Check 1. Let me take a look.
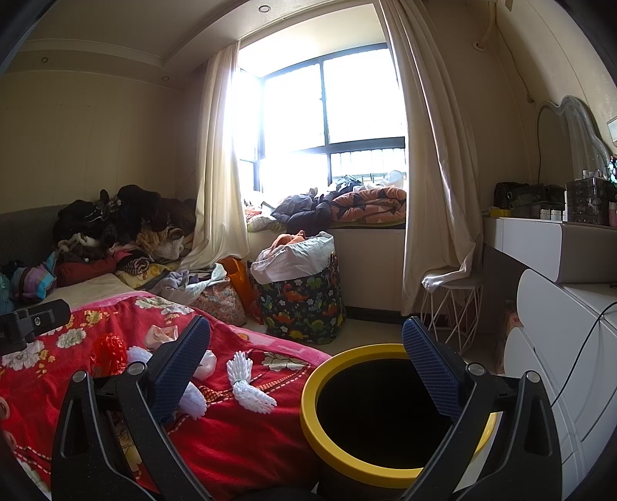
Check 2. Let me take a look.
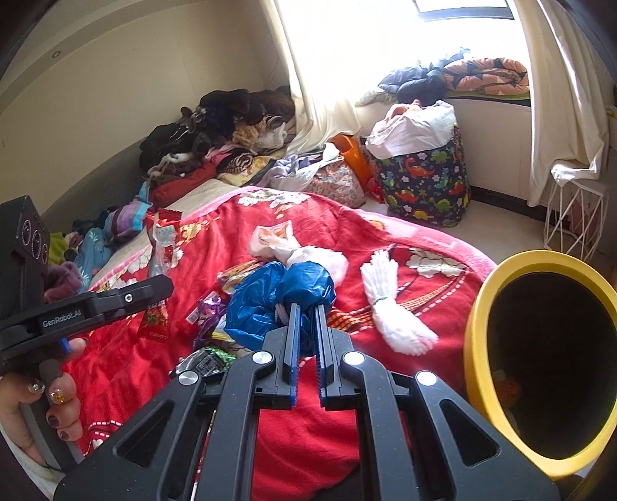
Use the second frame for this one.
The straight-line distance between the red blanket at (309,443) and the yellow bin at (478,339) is 17 cm.
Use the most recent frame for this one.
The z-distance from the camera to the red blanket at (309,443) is 15 cm.
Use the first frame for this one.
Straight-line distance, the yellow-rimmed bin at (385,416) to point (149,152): 302 cm.
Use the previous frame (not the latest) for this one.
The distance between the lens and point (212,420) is 23 cm.
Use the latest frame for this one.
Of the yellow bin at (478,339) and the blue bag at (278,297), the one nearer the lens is the blue bag.
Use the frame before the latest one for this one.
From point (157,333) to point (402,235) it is 136 cm.
